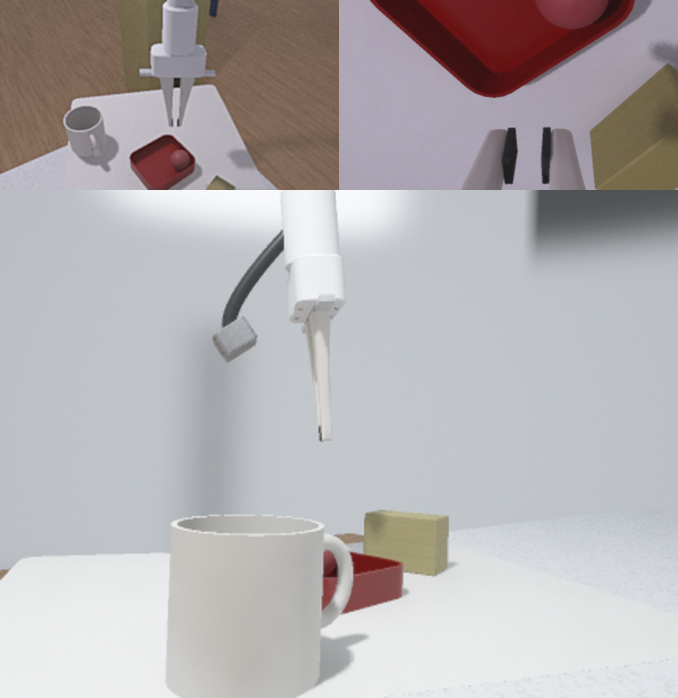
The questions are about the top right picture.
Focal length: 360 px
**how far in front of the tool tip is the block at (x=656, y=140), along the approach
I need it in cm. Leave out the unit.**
8.7

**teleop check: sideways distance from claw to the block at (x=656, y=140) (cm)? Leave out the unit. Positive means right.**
6.9

